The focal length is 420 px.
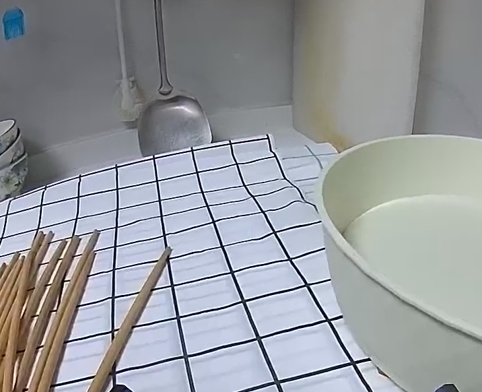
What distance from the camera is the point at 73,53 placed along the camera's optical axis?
21.38 inches

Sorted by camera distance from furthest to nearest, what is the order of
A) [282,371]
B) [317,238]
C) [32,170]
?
[32,170] → [317,238] → [282,371]

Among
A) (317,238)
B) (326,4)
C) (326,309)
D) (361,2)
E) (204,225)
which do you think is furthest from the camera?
(326,4)

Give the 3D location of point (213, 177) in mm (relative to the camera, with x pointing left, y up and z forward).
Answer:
(32, 23, 480)

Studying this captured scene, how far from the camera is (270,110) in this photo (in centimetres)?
65.3

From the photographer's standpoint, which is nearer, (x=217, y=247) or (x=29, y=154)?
(x=217, y=247)

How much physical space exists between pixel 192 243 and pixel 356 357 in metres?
0.18

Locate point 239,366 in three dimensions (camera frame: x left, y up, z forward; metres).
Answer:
(0.002, -0.099, 0.228)

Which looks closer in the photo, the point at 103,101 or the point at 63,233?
the point at 63,233

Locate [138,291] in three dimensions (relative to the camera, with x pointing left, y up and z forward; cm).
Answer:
(8.0, -7.1, 30.7)

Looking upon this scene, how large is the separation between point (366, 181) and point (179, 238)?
6.74 inches

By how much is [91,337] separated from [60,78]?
16.93 inches

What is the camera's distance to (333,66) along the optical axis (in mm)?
510

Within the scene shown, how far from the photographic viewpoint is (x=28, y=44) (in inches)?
20.41

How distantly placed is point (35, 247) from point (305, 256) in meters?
0.27

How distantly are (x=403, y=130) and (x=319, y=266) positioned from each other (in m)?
0.19

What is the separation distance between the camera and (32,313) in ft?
0.96

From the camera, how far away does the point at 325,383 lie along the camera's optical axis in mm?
210

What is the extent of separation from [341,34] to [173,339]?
406 millimetres

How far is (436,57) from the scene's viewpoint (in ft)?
1.30

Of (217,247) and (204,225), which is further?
(204,225)

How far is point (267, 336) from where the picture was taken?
0.25 meters

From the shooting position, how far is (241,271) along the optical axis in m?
0.32
